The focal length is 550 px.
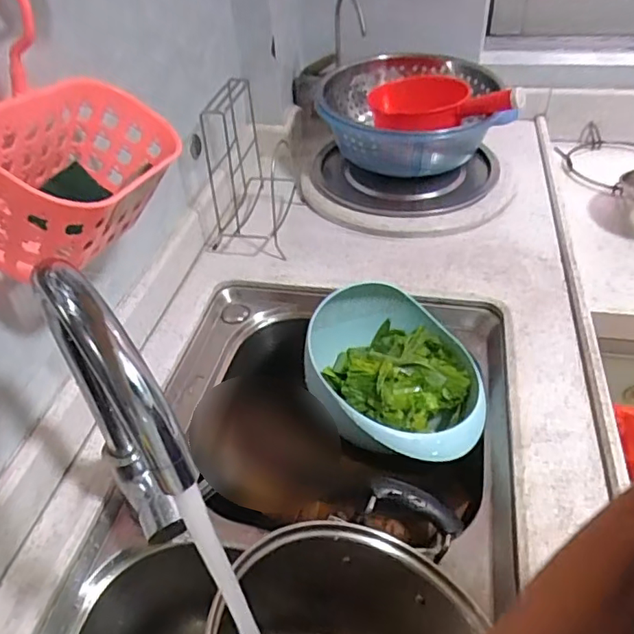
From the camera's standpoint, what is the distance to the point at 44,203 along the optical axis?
384mm

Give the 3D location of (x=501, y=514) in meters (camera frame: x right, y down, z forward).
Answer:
(0.193, 0.206, 0.575)

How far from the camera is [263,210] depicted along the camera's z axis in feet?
3.182

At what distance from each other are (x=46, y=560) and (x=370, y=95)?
2.870ft

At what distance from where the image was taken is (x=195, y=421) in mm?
678

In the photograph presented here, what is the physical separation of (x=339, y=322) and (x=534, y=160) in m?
0.536

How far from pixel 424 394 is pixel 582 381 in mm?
182

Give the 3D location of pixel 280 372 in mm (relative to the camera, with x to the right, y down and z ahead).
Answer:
(-52, 78, 772)

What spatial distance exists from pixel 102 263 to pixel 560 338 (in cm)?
57.7

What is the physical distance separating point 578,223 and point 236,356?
630 millimetres

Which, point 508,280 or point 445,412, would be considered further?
point 508,280

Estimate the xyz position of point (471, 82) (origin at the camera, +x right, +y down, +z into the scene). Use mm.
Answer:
(282, -429, 1006)

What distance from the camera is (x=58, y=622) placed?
1.632 ft

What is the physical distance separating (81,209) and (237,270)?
1.380 ft

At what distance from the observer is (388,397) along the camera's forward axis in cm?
62.9

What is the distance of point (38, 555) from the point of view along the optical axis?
0.514m

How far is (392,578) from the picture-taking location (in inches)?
20.21

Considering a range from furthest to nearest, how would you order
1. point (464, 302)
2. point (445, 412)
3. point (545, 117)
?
point (545, 117) > point (464, 302) > point (445, 412)

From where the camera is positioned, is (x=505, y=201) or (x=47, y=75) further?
(x=505, y=201)

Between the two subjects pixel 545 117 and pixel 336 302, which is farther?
pixel 545 117

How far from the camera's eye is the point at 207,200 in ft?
2.828

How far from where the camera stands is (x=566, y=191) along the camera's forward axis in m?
1.016

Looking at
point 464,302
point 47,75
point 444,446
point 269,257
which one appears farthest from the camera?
point 269,257
